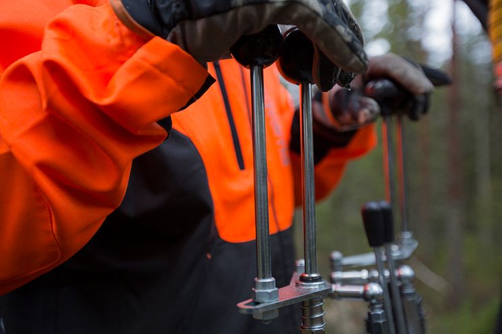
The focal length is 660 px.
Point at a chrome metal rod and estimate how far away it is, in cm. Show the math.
Location: (260, 175)
Endpoints: (256, 66), (264, 277)
Size in pixels = √((264 − 256)² + (277 − 66)²) = 211 px
True size ≈ 19.9 cm
Depth = focal length × true size / size in pixels = 660 × 19.9 / 211 = 62.2 cm
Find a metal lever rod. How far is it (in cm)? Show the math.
Location: (257, 61)
Endpoints: (259, 33), (265, 319)
Size in pixels = √((265 − 259)² + (319 − 33)²) = 286 px
True size ≈ 26.9 cm
Depth = focal length × true size / size in pixels = 660 × 26.9 / 286 = 62.1 cm
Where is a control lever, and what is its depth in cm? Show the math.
Location: (306, 279)
Endpoints: (293, 31), (303, 332)
Size in pixels = √((303 − 293)² + (332 − 31)²) = 301 px
True size ≈ 29.4 cm
Depth = focal length × true size / size in pixels = 660 × 29.4 / 301 = 64.5 cm
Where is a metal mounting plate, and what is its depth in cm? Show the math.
Location: (287, 298)
Endpoints: (239, 310), (331, 286)
Size in pixels = √((331 − 239)² + (310 − 286)²) = 95 px
True size ≈ 9.0 cm
Depth = focal length × true size / size in pixels = 660 × 9.0 / 95 = 62.5 cm
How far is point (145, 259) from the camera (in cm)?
81.6
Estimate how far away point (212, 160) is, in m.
0.881
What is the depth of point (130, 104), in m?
0.613
